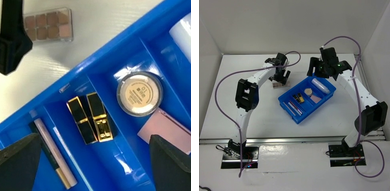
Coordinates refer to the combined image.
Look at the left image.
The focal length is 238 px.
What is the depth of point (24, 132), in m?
0.39
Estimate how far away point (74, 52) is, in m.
0.38
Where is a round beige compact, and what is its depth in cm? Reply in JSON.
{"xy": [139, 94], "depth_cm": 32.1}
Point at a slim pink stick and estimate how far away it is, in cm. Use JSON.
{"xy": [57, 152], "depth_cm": 40.3}
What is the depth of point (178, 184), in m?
0.09
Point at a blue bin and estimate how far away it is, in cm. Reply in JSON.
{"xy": [104, 56], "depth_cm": 28.1}
